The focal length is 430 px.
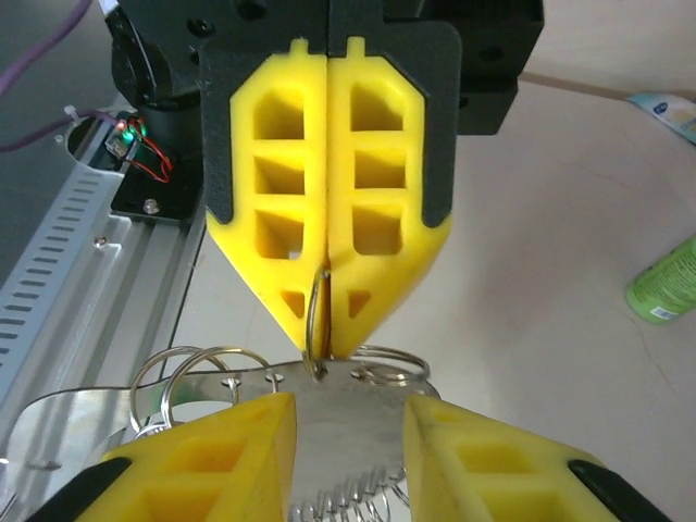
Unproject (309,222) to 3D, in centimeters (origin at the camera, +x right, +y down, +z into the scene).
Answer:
(-0.7, -0.8, 8.6)

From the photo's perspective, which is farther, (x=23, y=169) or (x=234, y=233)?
(x=23, y=169)

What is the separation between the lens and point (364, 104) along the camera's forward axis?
8.8 centimetres

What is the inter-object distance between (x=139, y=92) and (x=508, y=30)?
0.313m

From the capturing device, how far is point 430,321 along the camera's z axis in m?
0.364

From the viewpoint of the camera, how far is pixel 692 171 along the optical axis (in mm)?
572

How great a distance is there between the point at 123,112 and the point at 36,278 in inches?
8.27

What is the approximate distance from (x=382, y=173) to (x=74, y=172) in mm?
400

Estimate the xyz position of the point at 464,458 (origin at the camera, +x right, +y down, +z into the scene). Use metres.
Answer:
(0.020, 0.032, 0.070)

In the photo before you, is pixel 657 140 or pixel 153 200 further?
pixel 657 140

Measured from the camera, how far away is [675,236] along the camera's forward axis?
487 mm

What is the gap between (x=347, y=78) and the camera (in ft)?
0.275

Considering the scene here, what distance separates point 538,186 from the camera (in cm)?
49.6

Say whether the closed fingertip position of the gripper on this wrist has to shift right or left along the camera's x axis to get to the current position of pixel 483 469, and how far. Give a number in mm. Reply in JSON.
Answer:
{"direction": "right", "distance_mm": 22}

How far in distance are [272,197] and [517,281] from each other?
36.7 centimetres

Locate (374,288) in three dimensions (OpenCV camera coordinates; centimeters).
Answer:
(0.6, 0.6, 8.7)

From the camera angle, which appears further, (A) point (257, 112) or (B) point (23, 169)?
(B) point (23, 169)

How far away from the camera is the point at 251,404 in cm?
8.4

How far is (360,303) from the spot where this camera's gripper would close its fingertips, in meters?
0.025

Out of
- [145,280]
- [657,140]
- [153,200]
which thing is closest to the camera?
[145,280]

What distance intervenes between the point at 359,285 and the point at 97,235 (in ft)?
1.123

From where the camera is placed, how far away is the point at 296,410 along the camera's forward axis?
0.097m

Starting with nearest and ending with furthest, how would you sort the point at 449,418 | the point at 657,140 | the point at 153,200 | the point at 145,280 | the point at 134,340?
the point at 449,418 < the point at 134,340 < the point at 145,280 < the point at 153,200 < the point at 657,140

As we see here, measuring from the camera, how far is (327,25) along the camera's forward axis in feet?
0.282

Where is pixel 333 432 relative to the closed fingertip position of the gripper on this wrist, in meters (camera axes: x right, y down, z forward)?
(-0.004, 0.007, 0.006)

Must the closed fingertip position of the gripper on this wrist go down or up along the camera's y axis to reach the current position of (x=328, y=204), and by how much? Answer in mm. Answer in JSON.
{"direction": "up", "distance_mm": 45}

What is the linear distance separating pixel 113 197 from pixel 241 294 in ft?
0.479
